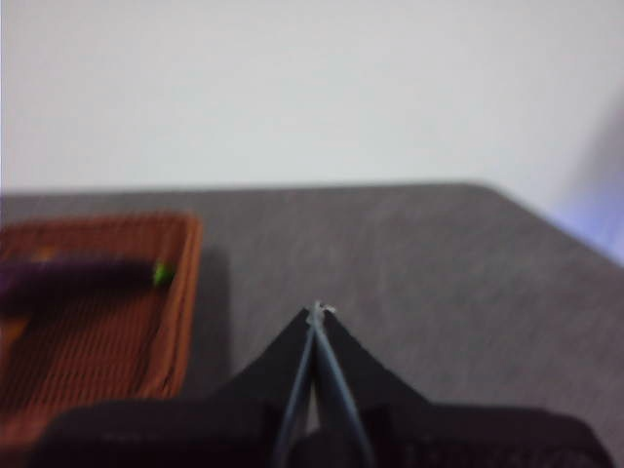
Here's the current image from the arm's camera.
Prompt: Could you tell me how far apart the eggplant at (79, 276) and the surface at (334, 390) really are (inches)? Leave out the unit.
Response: 11.9

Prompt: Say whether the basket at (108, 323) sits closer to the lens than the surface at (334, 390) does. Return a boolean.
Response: False

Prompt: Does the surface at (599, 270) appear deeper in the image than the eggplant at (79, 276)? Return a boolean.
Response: True

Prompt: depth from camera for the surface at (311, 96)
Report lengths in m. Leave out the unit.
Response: 0.701

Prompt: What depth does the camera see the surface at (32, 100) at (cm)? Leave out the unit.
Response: 64.6

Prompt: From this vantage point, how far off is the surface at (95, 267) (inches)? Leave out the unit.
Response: 13.7

